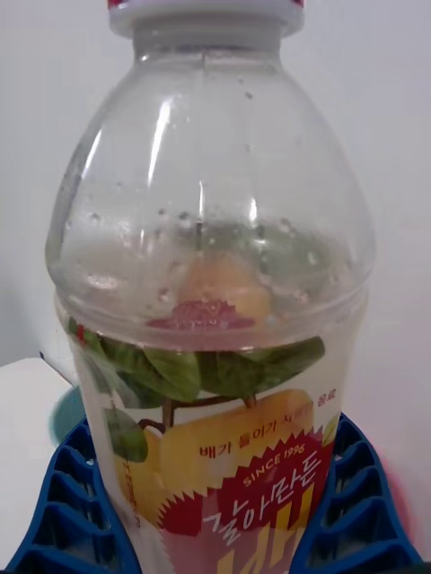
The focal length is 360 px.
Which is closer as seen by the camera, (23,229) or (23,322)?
(23,229)

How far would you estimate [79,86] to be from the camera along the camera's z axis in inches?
18.81

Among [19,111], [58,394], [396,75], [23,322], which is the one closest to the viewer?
[396,75]

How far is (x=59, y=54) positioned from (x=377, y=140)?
0.472 meters

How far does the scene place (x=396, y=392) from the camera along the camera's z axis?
269mm

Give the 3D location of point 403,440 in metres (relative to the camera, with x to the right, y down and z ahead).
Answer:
(0.151, 0.119, 0.274)

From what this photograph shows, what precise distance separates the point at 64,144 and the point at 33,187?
168mm

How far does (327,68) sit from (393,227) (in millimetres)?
127

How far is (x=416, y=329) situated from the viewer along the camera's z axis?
24.9cm

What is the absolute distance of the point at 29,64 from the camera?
555 millimetres

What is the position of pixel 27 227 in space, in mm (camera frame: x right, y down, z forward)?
(-390, -132, 742)

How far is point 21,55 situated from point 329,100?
1.821 feet

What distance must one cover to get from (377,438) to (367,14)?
313mm

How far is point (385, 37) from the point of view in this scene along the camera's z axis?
228mm

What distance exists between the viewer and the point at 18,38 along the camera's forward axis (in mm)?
554

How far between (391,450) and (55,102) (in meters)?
0.619

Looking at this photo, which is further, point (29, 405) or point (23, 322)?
point (23, 322)

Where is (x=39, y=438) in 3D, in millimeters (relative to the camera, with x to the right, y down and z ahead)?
(-305, 263, 617)

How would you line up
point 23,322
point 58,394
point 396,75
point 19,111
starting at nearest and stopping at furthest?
1. point 396,75
2. point 19,111
3. point 58,394
4. point 23,322

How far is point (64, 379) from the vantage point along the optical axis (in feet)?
2.598

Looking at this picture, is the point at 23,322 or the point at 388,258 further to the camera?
the point at 23,322

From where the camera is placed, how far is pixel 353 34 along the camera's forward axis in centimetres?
24.0

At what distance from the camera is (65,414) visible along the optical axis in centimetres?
35.4
